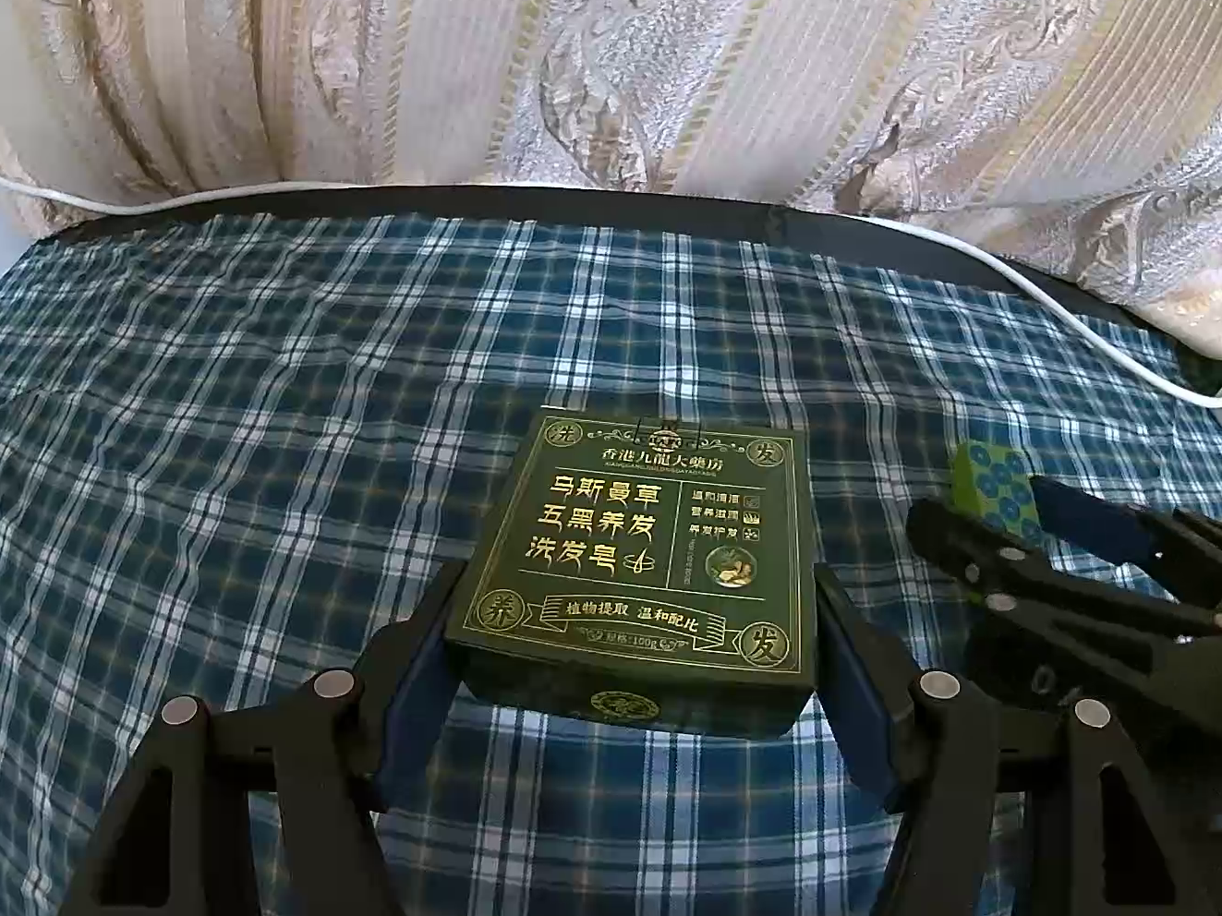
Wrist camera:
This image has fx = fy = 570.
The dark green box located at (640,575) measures 6.3 cm across.
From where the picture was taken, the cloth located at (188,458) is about 15.9 cm away.
